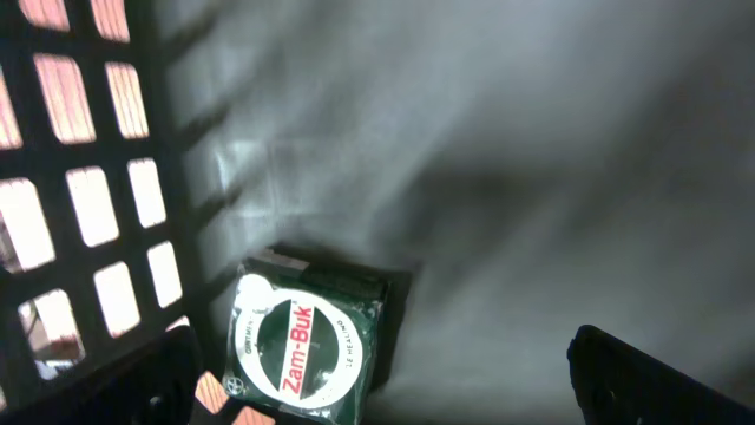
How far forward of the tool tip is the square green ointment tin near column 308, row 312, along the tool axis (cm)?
5.1 centimetres.
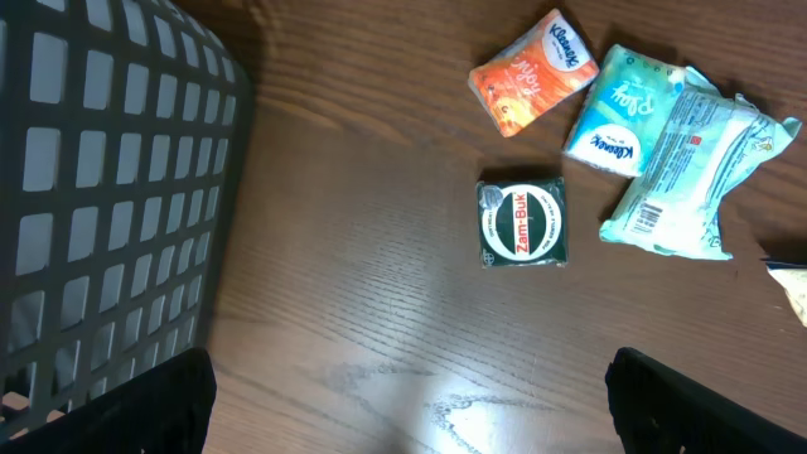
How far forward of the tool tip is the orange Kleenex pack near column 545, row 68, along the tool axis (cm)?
21.6 centimetres.
